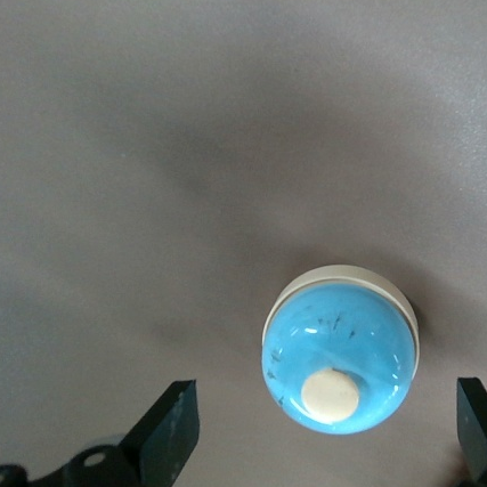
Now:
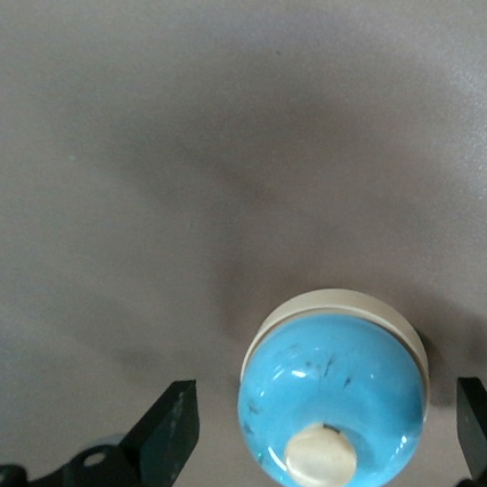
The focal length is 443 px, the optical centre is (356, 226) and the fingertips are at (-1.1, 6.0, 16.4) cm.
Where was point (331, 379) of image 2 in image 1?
[339, 332]
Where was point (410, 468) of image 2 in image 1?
[401, 415]
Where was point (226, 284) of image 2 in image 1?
[249, 260]
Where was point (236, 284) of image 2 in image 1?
[255, 260]
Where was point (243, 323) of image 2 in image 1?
[263, 292]
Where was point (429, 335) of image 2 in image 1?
[419, 304]
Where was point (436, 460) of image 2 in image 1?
[424, 411]
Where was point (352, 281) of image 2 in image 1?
[355, 258]
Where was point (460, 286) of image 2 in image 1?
[444, 262]
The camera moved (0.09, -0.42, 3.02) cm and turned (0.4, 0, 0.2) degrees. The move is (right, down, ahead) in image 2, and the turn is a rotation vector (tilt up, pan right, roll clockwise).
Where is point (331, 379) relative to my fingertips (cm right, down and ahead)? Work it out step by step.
Same point in image 1: (339, 332)
Lens distortion: small
Corrected for the turn = (339, 332) rotated by (-0.4, 0, -0.2) degrees = (339, 335)
Parallax in y = 335 − 379 = -44 px
Pixels from centre = 335 − 226 = 109 px
Depth = (focal length × move down − pixels from centre × move ahead) / parallax = (443 × (-0.42) − 109 × 3.02) / (-44) = (-186.06 − 329.18) / (-44) = -515.24 / (-44) = 11.7 cm
Right of the camera = (x − centre x) × depth / focal length = (331 − 356) × 11.7 / 443 = -0.7 cm
Down from the camera = (y − centre y) × depth / focal length = (379 − 226) × 11.7 / 443 = 4.0 cm
From the fingertips = (right, down, depth) − fingertips = (-0.7, 4.0, 11.7) − (-1.1, 6.0, 16.4) = (0.4, -2.0, -4.7) cm
Would the fingertips close on that exact spot? no
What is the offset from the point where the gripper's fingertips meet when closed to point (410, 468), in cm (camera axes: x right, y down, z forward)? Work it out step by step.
Same point in image 1: (401, 415)
Lens distortion: small
Corrected for the turn = (401, 415) rotated by (-0.4, 0, -0.2) degrees = (402, 419)
Parallax in y = 419 − 468 = -49 px
Pixels from centre = 419 − 226 = 193 px
Depth = (focal length × move down − pixels from centre × move ahead) / parallax = (443 × (-0.42) − 193 × 3.02) / (-49) = (-186.06 − 582.86) / (-49) = -768.92 / (-49) = 15.7 cm
Right of the camera = (x − centre x) × depth / focal length = (410 − 356) × 15.7 / 443 = 1.9 cm
Down from the camera = (y − centre y) × depth / focal length = (468 − 226) × 15.7 / 443 = 8.6 cm
From the fingertips = (right, down, depth) − fingertips = (1.9, 8.6, 15.7) − (-1.1, 6.0, 16.4) = (3.0, 2.6, -0.7) cm
Would the fingertips close on that exact spot? no
